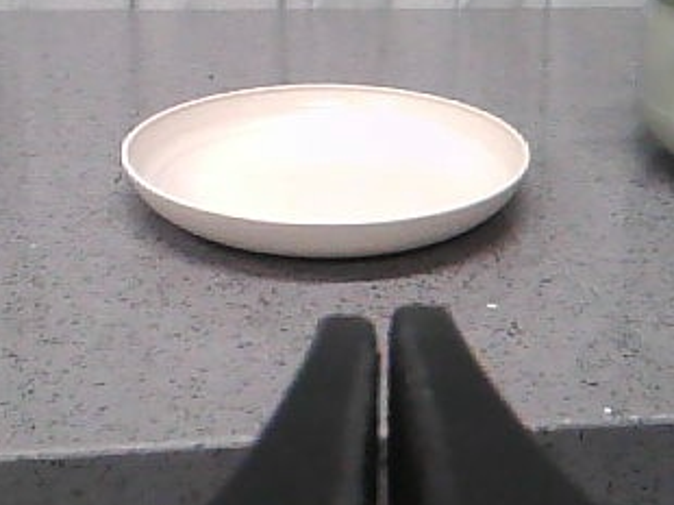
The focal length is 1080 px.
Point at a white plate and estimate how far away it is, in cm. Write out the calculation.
Location: (292, 168)
Edge pixels: (127, 169), (525, 169)
Apparent span = 525 − 127 = 398 px
True span ≈ 19.0 cm
Distance from the camera = focal length × true span / apparent span = 1080 × 19.0 / 398 = 51.6 cm
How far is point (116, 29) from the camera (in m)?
0.87
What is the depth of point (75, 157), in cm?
58.9
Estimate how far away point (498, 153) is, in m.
0.55
